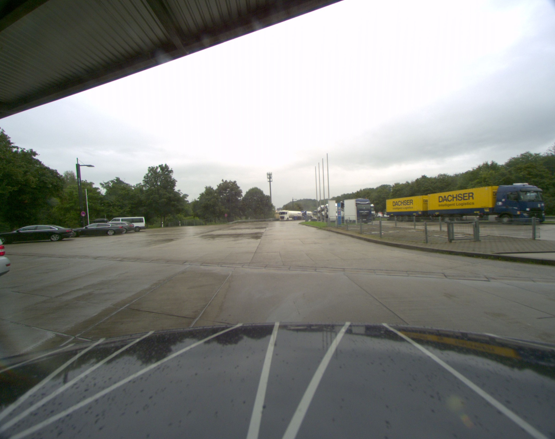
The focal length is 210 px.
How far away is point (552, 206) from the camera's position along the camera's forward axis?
3040 centimetres

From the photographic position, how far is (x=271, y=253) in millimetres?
9252

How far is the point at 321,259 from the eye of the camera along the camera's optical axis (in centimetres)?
780

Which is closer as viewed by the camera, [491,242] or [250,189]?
[491,242]

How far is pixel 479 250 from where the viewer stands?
7635 millimetres

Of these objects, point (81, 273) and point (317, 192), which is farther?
point (317, 192)

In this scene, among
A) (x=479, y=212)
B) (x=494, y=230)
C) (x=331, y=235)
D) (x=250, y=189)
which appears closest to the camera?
(x=494, y=230)

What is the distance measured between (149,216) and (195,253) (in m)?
42.2

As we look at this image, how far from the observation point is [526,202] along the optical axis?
19.2 metres

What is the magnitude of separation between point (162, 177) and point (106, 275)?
4425 centimetres

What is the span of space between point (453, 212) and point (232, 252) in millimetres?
28732

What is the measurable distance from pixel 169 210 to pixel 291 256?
42181mm

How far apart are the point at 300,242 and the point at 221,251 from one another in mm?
4886

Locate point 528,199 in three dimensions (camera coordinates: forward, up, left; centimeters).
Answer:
(1962, 187, -2356)

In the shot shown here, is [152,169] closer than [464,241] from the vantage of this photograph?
No

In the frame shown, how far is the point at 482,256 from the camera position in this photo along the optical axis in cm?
678

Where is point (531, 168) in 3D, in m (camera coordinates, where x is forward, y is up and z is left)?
(34.39, 8.31, -41.92)

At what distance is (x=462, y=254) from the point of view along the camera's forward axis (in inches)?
284

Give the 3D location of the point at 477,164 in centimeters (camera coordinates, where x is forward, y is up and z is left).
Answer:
(4062, 1079, -3901)

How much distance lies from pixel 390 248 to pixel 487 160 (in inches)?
1860

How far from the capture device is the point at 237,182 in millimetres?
63043

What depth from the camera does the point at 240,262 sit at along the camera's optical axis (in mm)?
7564

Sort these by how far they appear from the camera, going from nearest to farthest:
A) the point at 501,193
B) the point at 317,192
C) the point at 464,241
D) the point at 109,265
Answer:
the point at 109,265 < the point at 464,241 < the point at 501,193 < the point at 317,192
